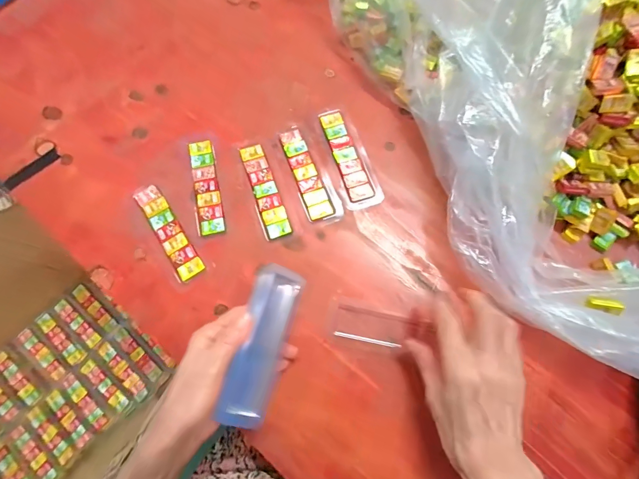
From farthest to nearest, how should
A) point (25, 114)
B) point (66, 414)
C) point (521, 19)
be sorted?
1. point (66, 414)
2. point (25, 114)
3. point (521, 19)

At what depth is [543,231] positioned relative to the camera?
320 mm

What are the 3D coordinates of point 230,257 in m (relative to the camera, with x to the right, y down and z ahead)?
(-0.098, 0.019, 0.365)

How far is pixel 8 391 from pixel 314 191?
0.73 meters

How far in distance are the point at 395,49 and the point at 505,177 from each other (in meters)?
0.23

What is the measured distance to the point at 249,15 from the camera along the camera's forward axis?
47.9 cm

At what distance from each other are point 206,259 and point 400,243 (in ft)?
0.70

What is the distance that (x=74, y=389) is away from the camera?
63.7cm

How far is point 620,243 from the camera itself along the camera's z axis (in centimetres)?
37.5

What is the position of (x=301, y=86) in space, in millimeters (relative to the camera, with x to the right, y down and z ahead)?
(-23, -204, 444)

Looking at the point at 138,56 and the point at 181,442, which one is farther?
the point at 138,56

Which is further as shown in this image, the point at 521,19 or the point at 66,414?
the point at 66,414

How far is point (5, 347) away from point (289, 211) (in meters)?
0.71

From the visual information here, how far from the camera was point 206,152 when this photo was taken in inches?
15.85

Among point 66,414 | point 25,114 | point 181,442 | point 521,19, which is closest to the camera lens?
point 181,442

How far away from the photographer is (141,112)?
433 millimetres

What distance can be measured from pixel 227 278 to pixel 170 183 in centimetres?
13.4

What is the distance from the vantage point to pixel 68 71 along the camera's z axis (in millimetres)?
456

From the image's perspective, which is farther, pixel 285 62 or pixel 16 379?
pixel 16 379

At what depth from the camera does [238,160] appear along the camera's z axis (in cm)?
39.7

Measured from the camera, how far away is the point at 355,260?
0.36 m

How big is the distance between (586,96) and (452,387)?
0.33 metres

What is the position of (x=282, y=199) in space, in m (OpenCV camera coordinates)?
(-0.043, -0.045, 0.381)
